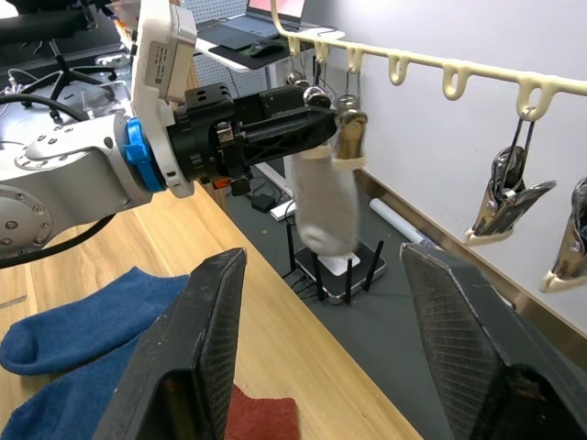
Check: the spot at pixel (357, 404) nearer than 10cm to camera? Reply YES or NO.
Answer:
NO
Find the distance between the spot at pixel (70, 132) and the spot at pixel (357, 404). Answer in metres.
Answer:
0.29m
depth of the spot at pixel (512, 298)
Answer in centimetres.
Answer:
103cm
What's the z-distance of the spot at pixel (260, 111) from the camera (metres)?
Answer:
0.24m
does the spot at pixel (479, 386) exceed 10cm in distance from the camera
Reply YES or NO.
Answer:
NO
